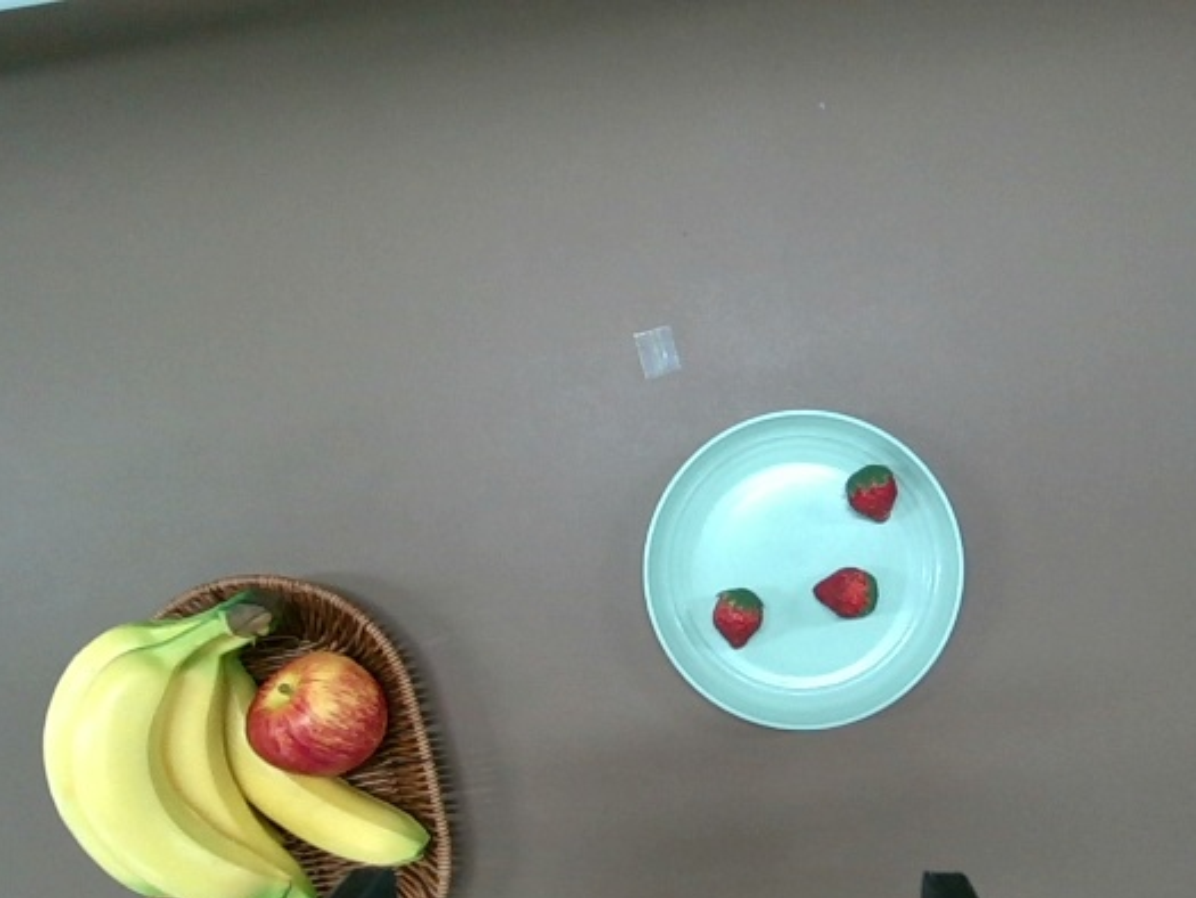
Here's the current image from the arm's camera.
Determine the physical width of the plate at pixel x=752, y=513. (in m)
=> 0.20m
